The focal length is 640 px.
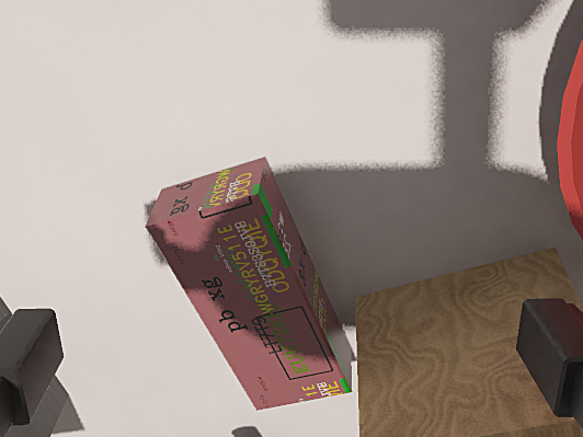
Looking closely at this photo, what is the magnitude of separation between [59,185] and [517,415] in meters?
0.145

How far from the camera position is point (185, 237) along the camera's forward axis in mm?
177

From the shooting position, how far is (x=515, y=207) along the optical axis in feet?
0.625

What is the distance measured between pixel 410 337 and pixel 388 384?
1.8cm

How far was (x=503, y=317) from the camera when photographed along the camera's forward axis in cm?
18.2

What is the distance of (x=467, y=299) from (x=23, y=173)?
0.463 feet

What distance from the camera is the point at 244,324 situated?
19.5cm

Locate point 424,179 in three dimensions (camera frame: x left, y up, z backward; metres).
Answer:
(-0.039, 0.011, -0.187)

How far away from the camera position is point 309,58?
0.553 feet

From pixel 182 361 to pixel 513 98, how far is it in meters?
0.148

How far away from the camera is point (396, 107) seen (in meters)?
0.175

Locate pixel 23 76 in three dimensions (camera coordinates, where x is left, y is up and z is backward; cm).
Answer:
(7.5, 4.0, -17.6)

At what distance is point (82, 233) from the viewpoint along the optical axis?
0.676 ft

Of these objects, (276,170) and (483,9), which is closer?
(483,9)

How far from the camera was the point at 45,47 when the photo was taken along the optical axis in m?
0.171
